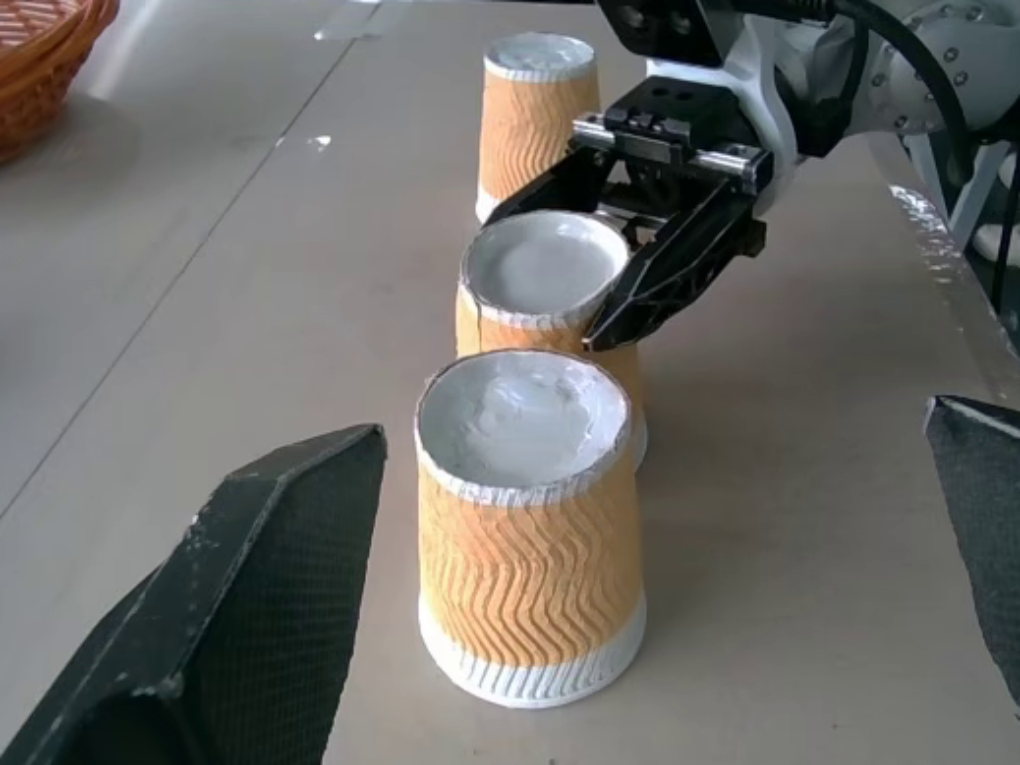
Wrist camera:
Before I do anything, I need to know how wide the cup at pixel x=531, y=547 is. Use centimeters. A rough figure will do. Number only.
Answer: 6
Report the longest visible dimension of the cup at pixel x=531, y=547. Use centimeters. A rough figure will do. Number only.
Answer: 10
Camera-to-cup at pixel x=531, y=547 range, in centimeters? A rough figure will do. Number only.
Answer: 19
